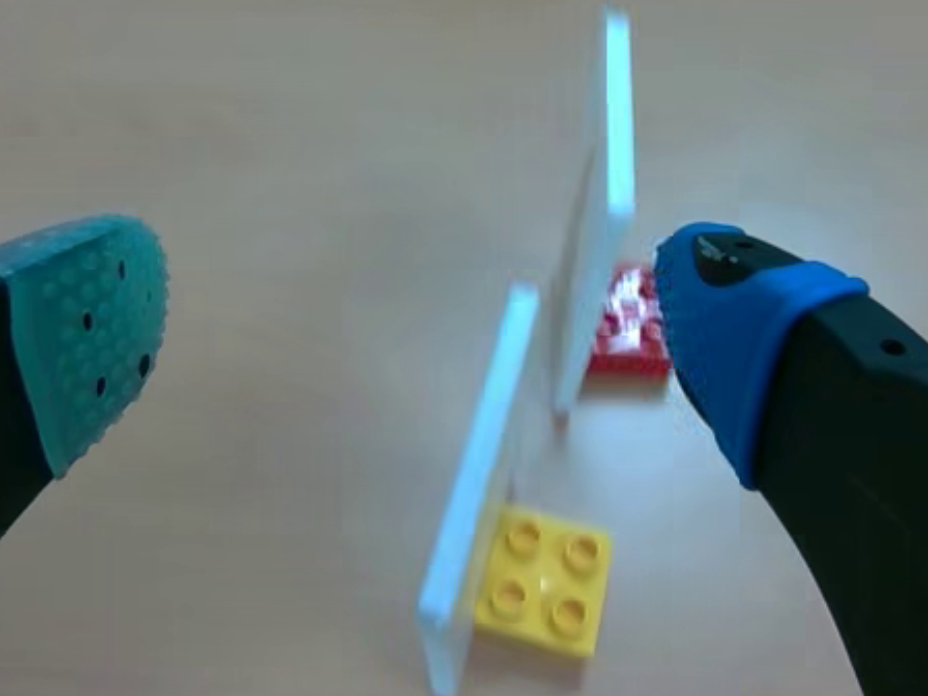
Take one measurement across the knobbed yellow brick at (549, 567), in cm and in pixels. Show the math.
True size ≈ 3.4 cm
Endpoints: (529, 645), (562, 521)
Apparent size = √((562 - 529)² + (645 - 521)²) = 128 px
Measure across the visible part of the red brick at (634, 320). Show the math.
True size ≈ 4.1 cm
Endpoints: (627, 377), (642, 264)
Apparent size = √((642 - 627)² + (377 - 264)²) = 114 px
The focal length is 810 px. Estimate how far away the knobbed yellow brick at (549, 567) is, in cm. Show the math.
Distance = focal length × true size / apparent size = 810 × 3.4 / 128 = 21.5 cm
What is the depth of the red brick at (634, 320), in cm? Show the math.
Distance = focal length × true size / apparent size = 810 × 4.1 / 114 = 29.1 cm
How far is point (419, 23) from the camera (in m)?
0.382
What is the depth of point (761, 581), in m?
0.240
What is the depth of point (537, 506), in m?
0.253
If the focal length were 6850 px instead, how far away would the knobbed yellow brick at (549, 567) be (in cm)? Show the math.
Distance = focal length × true size / apparent size = 6850 × 3.4 / 128 = 182.0 cm
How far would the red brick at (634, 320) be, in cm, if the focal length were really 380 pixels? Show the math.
Distance = focal length × true size / apparent size = 380 × 4.1 / 114 = 13.7 cm
